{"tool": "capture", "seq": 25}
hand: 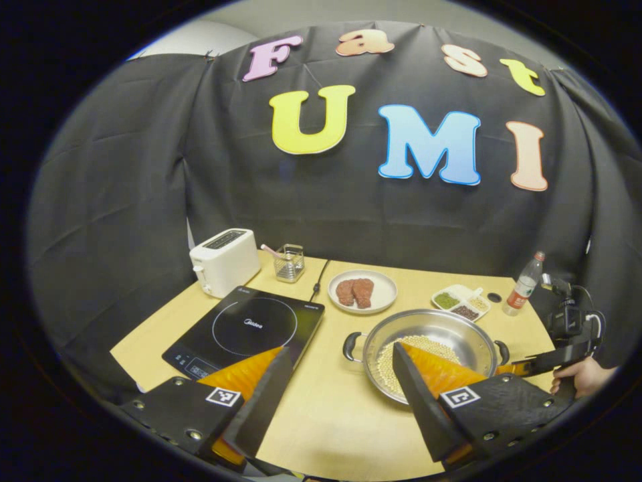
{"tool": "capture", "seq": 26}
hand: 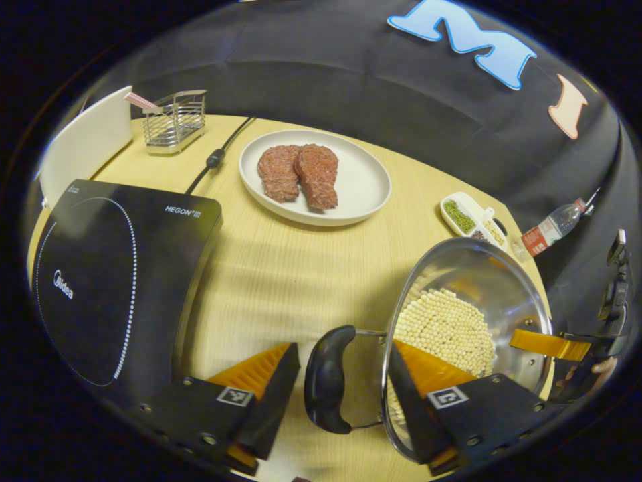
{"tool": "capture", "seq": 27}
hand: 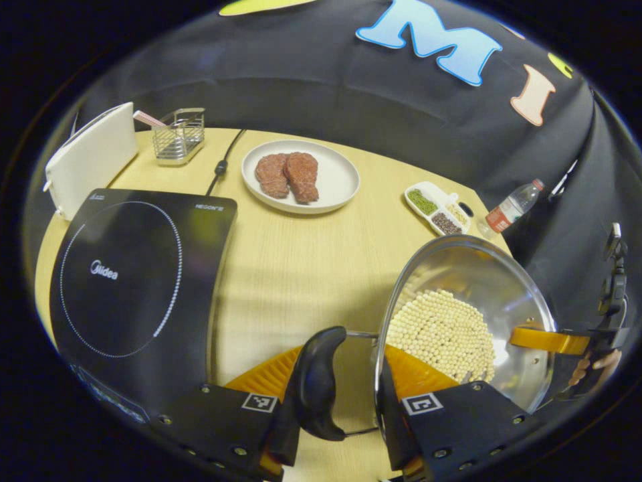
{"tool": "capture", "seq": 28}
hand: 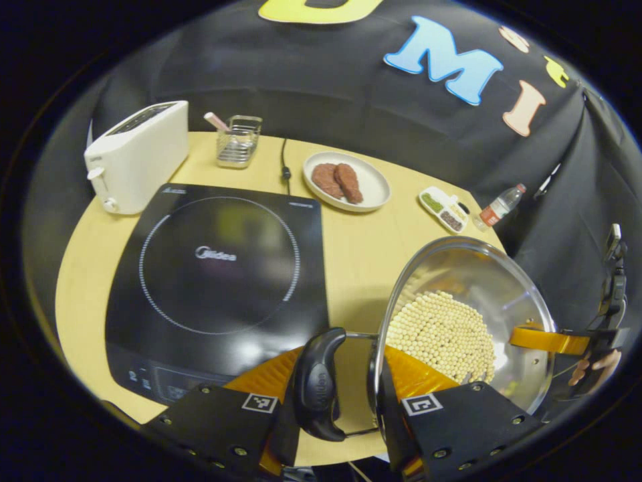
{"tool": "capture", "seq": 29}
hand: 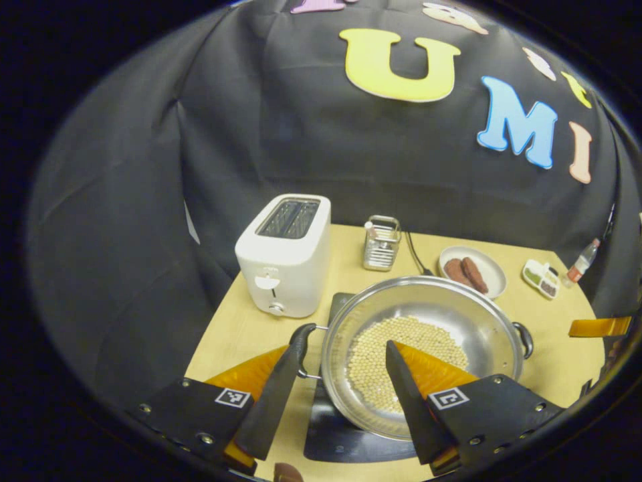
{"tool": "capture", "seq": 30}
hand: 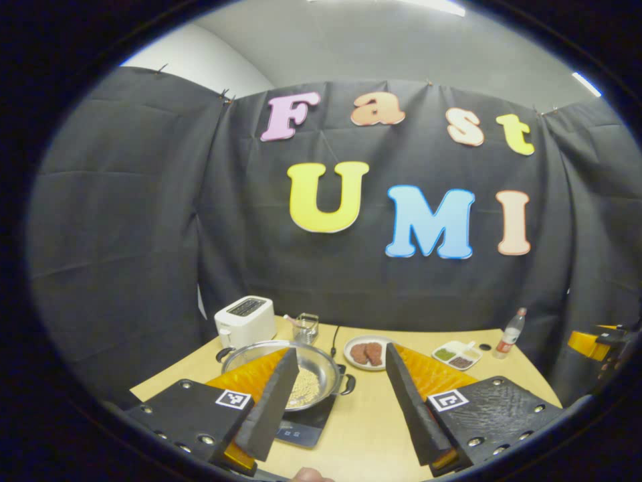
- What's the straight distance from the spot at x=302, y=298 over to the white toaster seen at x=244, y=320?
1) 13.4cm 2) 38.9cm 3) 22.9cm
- 2
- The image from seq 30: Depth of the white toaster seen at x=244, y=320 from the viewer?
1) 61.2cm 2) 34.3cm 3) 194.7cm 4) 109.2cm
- 1
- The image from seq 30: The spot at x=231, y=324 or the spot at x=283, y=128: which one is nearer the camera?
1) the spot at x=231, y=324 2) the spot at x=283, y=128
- 1
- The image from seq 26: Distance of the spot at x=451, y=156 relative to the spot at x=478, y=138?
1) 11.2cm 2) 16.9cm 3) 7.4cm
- 1
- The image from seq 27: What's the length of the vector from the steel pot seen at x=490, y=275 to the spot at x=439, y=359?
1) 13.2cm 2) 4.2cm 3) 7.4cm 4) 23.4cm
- 1
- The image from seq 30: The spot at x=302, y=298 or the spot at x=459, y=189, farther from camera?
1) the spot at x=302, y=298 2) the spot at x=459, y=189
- 1
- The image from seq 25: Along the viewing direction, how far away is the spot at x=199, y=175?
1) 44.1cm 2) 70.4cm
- 2
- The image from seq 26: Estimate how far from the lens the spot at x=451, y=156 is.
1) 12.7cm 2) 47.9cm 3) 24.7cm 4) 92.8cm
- 2
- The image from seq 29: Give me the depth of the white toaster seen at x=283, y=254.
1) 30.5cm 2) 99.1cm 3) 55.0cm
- 1
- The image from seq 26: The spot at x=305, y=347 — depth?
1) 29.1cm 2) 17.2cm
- 2
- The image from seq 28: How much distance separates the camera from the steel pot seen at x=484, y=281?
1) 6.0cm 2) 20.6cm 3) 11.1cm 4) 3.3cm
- 2
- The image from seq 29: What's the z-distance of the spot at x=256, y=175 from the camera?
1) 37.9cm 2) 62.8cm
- 2
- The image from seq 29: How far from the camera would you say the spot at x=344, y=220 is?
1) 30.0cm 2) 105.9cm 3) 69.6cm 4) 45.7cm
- 3
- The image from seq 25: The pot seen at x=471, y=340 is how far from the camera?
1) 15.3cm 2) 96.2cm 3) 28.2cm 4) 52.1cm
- 3
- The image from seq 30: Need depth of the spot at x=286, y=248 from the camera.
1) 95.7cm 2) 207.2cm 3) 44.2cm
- 1
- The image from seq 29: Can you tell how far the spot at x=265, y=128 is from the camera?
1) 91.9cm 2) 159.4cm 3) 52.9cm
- 3
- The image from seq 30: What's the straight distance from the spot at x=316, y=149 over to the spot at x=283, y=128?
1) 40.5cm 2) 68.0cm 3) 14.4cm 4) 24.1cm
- 4
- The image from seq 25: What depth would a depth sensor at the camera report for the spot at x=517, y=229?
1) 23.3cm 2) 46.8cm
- 2
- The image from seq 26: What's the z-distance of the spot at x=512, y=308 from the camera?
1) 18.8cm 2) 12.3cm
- 1
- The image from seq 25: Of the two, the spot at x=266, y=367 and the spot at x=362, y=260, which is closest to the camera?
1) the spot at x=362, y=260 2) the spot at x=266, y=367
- 2
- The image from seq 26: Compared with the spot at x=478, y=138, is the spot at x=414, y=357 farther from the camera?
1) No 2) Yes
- 1
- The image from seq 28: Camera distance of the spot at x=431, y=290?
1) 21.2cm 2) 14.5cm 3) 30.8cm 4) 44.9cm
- 1
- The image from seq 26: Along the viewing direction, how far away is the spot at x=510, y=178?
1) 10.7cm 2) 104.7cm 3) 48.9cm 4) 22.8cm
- 3
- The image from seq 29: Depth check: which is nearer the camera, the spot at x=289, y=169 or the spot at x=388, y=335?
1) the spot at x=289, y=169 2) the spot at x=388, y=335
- 2
